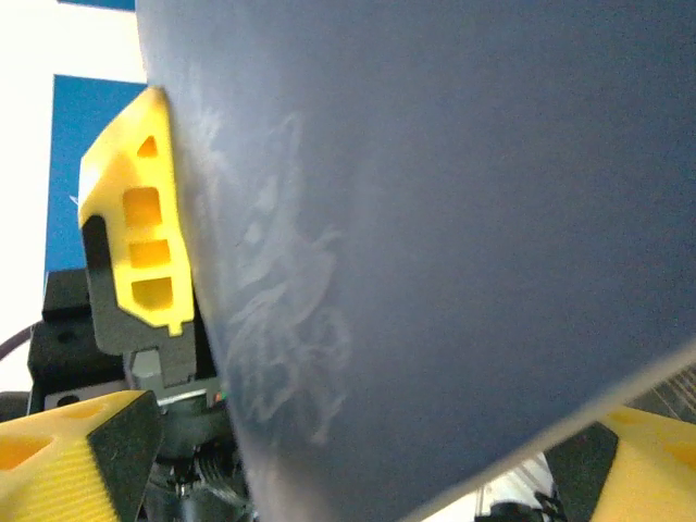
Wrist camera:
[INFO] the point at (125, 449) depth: 3.2 inches
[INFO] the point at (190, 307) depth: 4.8 inches
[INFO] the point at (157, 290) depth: 4.8 inches
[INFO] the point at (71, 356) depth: 5.5 inches
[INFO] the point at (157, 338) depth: 4.8 inches
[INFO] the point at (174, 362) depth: 5.0 inches
